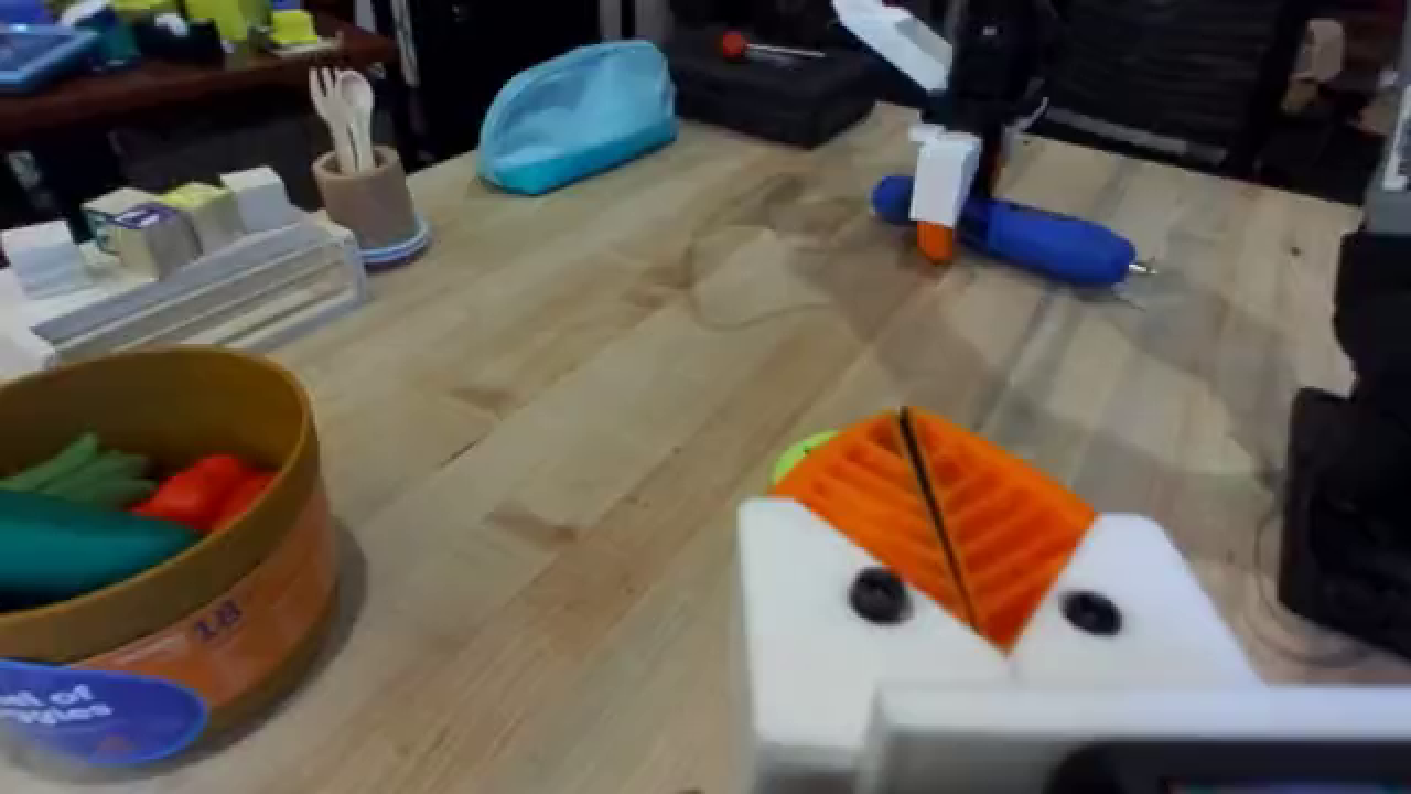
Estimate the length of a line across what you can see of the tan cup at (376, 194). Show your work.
Real size ≈ 5.5 cm
Opposite edges: (327, 208), (406, 186)
Size in pixels = √((406 − 327)² + (208 − 186)²) = 82 px
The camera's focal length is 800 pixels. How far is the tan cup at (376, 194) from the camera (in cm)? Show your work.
Distance = focal length × real size / size in pixels = 800 × 5.5 / 82 = 53.7 cm
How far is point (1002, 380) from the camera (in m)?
0.505
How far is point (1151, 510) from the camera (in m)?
0.418
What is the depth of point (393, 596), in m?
0.353
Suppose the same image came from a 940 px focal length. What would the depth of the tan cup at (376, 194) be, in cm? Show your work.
Distance = focal length × real size / size in pixels = 940 × 5.5 / 82 = 63.0 cm
